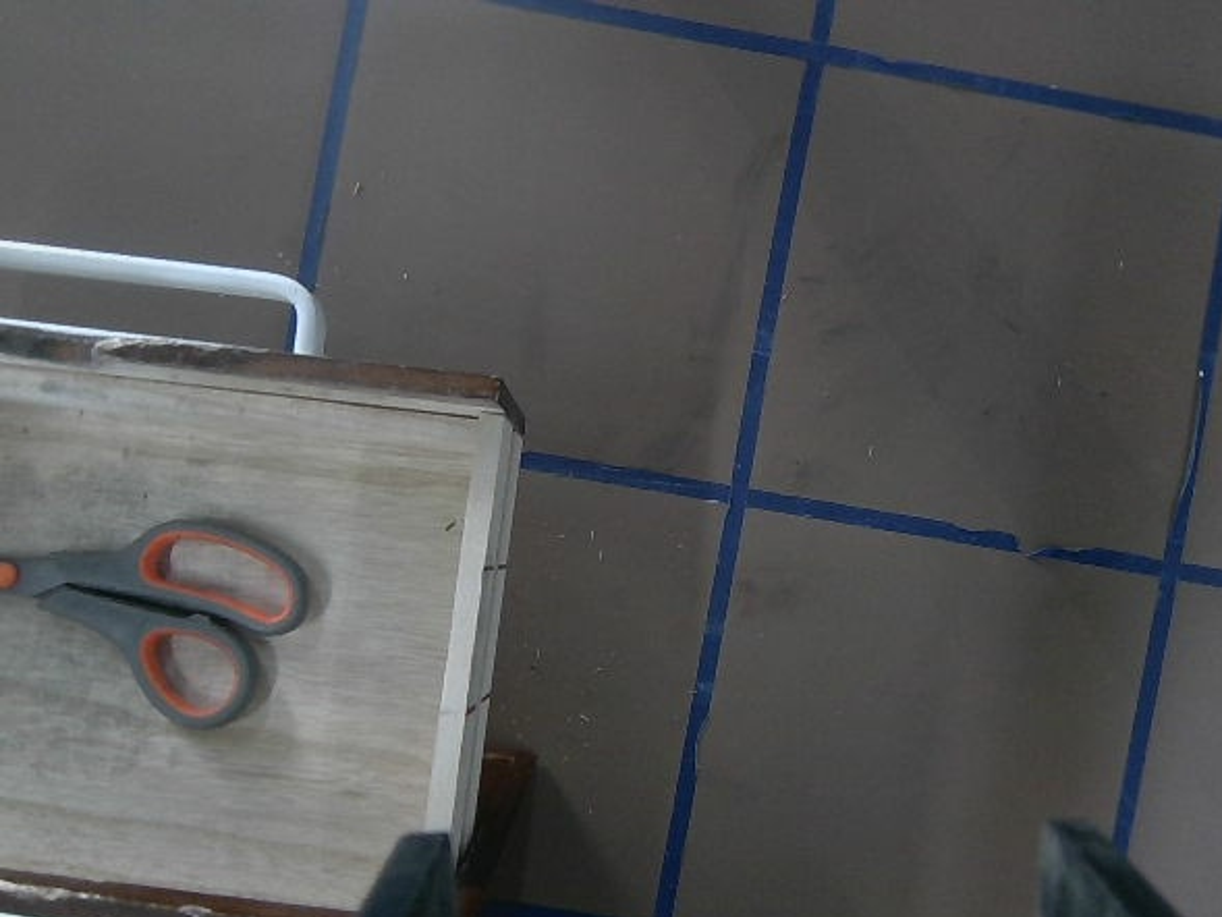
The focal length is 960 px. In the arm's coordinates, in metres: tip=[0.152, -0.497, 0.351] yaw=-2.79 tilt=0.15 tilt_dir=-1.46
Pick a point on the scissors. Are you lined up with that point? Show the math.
Scissors: at (121, 592)
Where the gripper would land: (674, 639)
Offset right in the image ≈ -0.221 m
Offset up in the image ≈ 0.036 m
Image right, in the arm's axes = (cos(yaw), sin(yaw)) = (cos(-2.79), sin(-2.79)) = (-0.939, -0.344)
Image up, in the arm's axes = (-sin(yaw), cos(yaw)) = (0.344, -0.939)
Move = offset right × image right + offset up × image up = -0.221 × (-0.939, -0.344) + 0.036 × (0.344, -0.939) = (0.220, 0.042) m
New position = tip + move = (0.152, -0.497) + (0.220, 0.042) = (0.372, -0.455) m
Length of the move = √(0.220² + 0.042²) = 0.224 m
Lined up (within 0.02 m)? 0.224 ≥ 0.02, so no
